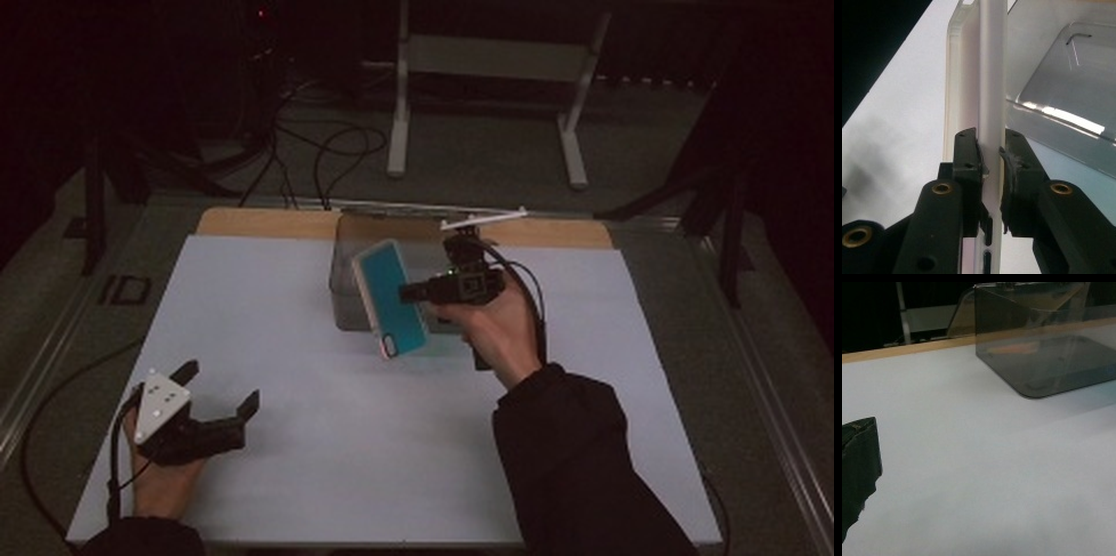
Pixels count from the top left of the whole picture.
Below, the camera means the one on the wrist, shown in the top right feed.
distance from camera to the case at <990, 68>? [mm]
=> 86 millimetres
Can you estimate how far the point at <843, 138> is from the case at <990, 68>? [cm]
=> 44.5 centimetres
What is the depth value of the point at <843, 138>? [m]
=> 0.448 metres
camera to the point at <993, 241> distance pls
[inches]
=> 3.6 inches
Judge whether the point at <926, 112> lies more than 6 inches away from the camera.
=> Yes
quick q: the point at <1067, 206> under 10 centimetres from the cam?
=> Yes
